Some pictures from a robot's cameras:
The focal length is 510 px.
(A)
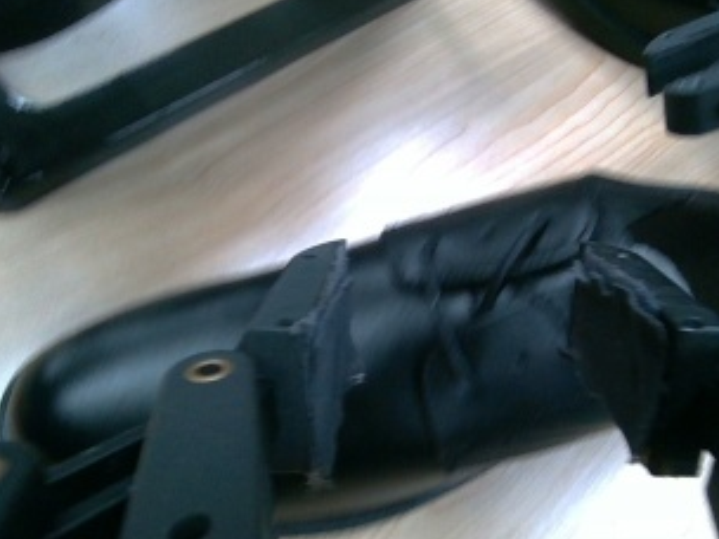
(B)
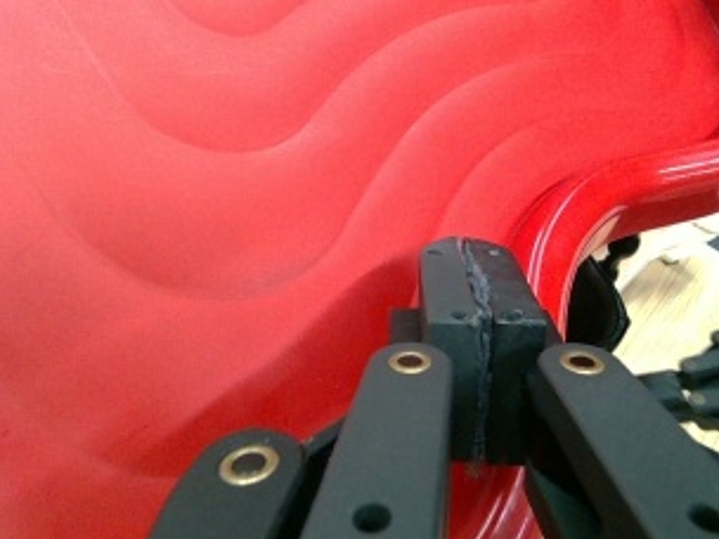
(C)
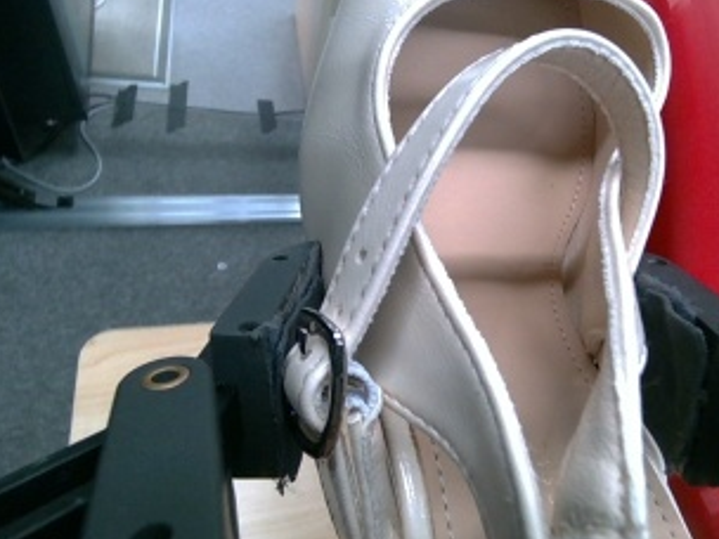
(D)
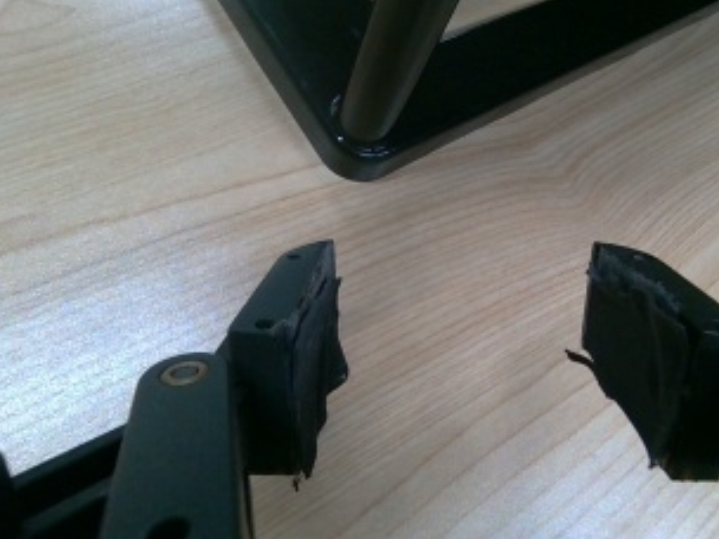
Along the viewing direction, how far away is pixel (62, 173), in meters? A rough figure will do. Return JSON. {"answer_m": 0.14}
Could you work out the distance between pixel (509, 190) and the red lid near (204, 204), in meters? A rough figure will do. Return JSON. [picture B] {"answer_m": 0.09}
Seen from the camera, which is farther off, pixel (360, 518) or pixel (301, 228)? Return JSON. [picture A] {"answer": "pixel (301, 228)"}
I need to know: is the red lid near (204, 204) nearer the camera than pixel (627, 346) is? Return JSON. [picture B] {"answer": true}
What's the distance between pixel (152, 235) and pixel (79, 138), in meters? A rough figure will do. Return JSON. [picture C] {"answer_m": 0.37}
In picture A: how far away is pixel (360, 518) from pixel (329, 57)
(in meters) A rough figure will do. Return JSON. {"answer_m": 0.23}
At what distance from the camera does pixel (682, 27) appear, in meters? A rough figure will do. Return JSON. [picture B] {"answer_m": 0.18}
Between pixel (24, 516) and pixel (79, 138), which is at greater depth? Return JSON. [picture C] {"answer": "pixel (79, 138)"}
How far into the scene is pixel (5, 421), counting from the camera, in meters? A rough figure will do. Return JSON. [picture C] {"answer_m": 1.02}
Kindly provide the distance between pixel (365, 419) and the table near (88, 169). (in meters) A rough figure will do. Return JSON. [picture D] {"answer_m": 0.10}
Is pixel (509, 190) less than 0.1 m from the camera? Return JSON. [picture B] {"answer": false}
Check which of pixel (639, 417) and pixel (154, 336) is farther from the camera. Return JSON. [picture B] {"answer": "pixel (154, 336)"}
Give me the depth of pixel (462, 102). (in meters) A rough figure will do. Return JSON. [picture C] {"answer_m": 0.08}
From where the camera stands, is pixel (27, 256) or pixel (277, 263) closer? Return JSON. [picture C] {"answer": "pixel (277, 263)"}
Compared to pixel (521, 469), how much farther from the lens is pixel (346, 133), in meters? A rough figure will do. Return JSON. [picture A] {"answer_m": 0.04}
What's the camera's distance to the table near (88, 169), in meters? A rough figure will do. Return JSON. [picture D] {"answer_m": 0.14}
